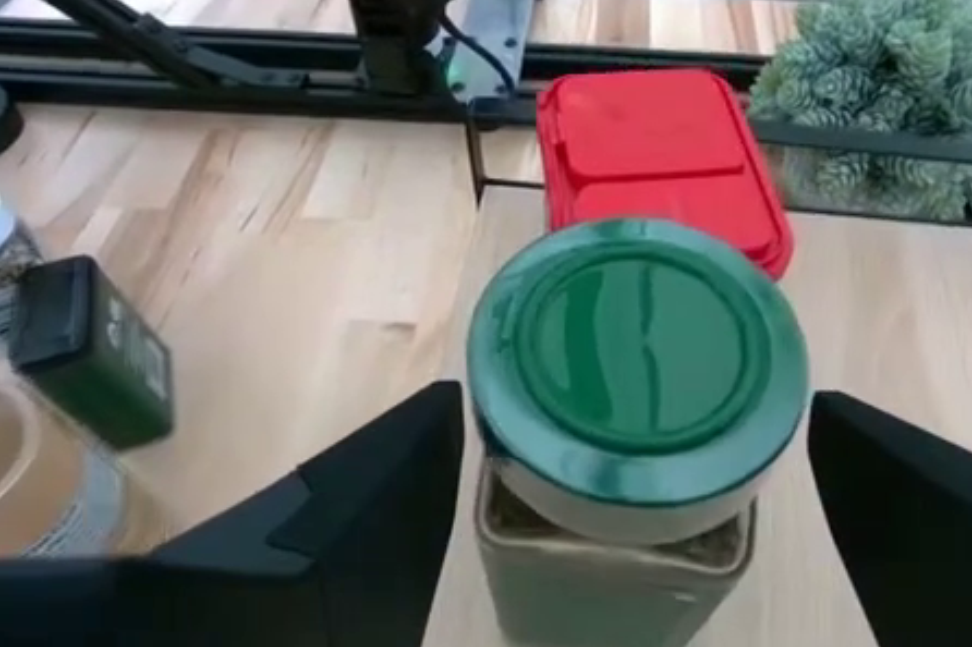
<question>in my own camera frame should I move up or down so I'm pointing straight at the green-lidded jar at [641, 360]</question>
<answer>up</answer>
<question>Before grasping the white label at [79, 534], what lateral and vertical alignment move is needed? Use centimetres. Just the number. Use signs: + is right and down.</question>
<answer>(-19.2, +11.7)</answer>
<question>Would the gripper still be short of the white label at [79, 534] after advancing 9 cm in the direction it points? Answer yes or no.</question>
<answer>Yes</answer>
